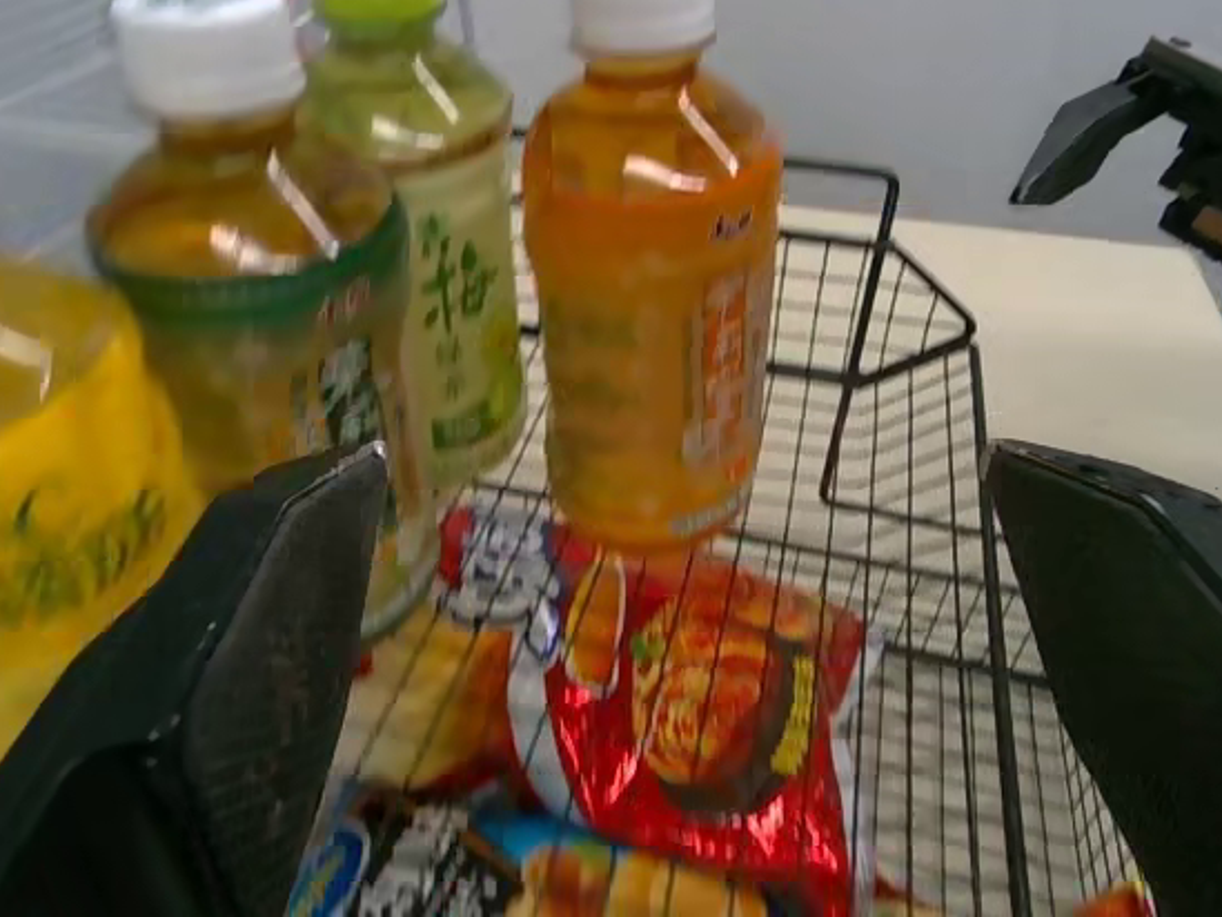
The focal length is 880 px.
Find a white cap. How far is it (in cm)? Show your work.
Position in the image: (205, 43)
Opposite edges: (124, 64), (293, 26)
Size in the image = sqrt((293 - 124)^2 + (64 - 26)^2) = 173 px
Physical size ≈ 2.9 cm
Distance = focal length * physical size / size in the image = 880 * 2.9 / 173 = 14.8 cm
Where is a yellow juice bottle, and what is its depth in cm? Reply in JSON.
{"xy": [651, 170], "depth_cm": 18.8}
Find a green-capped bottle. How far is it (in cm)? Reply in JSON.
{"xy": [399, 94], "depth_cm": 20.8}
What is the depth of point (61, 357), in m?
0.129
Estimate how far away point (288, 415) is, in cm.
17.7
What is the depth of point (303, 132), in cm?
17.1
